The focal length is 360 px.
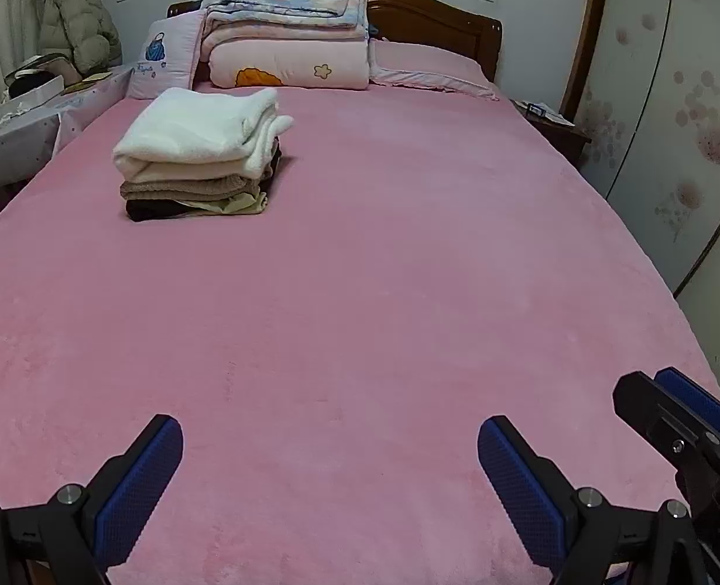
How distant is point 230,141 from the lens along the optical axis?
0.485 m

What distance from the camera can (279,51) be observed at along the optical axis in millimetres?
1051

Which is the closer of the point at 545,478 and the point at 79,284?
the point at 545,478

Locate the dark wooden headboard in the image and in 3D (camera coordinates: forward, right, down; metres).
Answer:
(436,18), at (1.350, 0.407, -1.336)

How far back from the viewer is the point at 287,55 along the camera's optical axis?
1.062 meters

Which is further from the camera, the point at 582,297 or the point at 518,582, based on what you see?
the point at 582,297

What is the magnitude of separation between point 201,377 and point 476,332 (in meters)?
0.328

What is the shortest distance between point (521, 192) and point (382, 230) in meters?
0.411

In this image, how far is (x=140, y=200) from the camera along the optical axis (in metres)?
0.526

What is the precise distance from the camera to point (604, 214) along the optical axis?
77.6 cm

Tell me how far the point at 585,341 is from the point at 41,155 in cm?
151.1

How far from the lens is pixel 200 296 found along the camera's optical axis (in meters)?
0.424

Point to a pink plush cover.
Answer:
(328, 296)

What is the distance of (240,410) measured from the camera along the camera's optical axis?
32.4 centimetres

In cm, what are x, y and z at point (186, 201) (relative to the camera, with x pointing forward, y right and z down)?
(53.7, -28.5, -15.6)

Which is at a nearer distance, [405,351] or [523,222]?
[405,351]

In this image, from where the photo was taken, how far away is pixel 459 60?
1.398m

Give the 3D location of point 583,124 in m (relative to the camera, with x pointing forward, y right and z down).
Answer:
(1.617, 1.303, -0.980)

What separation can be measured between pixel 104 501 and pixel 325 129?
3.053 feet
